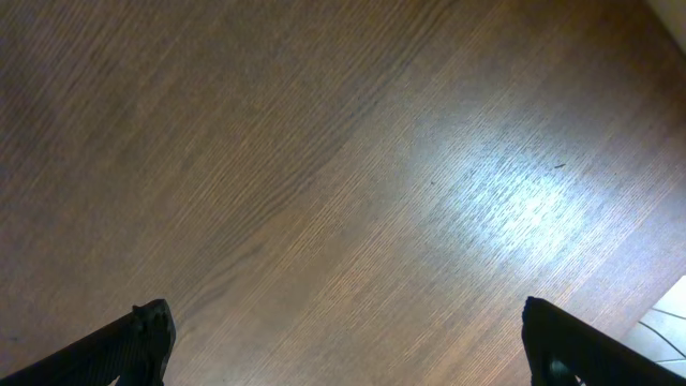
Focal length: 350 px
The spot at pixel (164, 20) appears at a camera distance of 25.3 cm.
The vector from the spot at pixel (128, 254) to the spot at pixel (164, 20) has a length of 18.8 cm.
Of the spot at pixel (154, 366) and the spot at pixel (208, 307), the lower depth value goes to the spot at pixel (154, 366).
